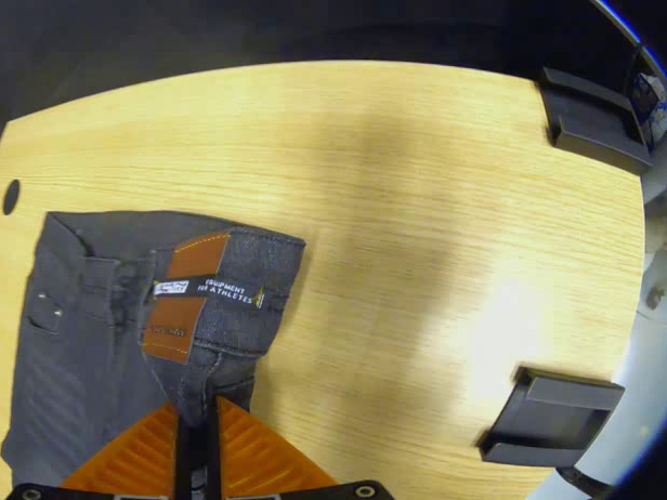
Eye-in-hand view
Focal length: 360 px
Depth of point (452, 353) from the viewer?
roughly 18.6 cm
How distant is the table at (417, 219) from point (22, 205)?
roughly 42.2 cm
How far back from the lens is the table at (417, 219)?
roughly 20.4 cm
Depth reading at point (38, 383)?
roughly 21.4 cm
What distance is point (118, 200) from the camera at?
roughly 25.2 cm
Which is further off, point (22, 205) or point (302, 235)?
point (22, 205)
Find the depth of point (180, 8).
roughly 46.7 cm
